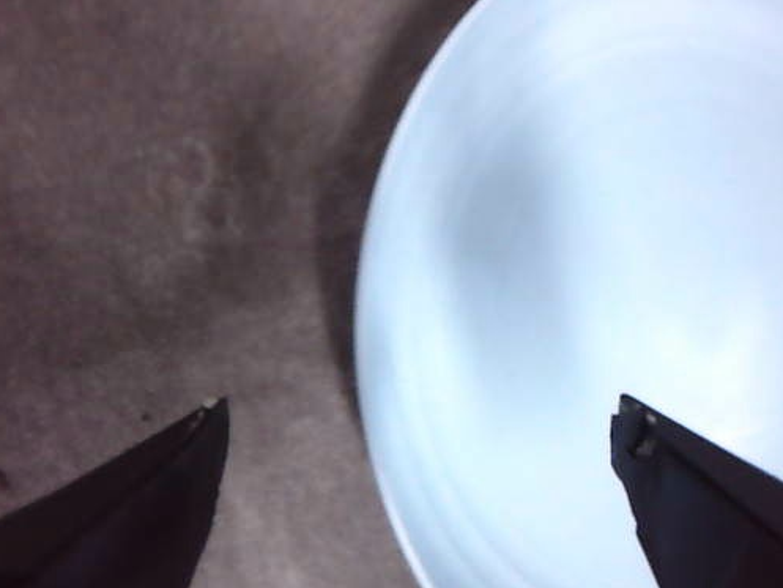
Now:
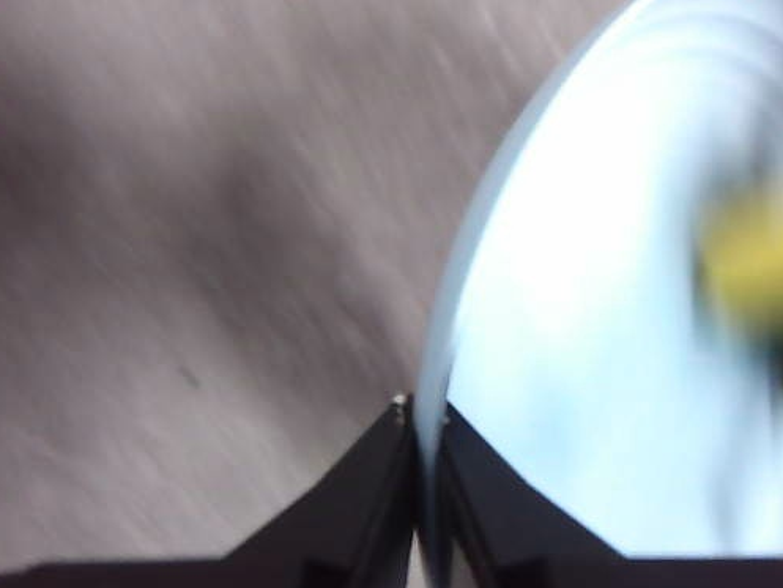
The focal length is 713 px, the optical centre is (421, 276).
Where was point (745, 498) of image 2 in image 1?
out of view
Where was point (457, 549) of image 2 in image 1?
on the gripper
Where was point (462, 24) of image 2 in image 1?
out of view
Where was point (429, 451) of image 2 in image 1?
on the gripper
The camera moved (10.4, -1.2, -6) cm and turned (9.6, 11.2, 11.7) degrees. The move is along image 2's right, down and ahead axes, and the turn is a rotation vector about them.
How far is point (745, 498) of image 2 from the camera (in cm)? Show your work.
In image 1: out of view, so can't triangulate
Depth ≈ 19.6 cm
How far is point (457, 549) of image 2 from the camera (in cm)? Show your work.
In image 1: it moves with the camera, so can't triangulate
Depth ≈ 9.5 cm
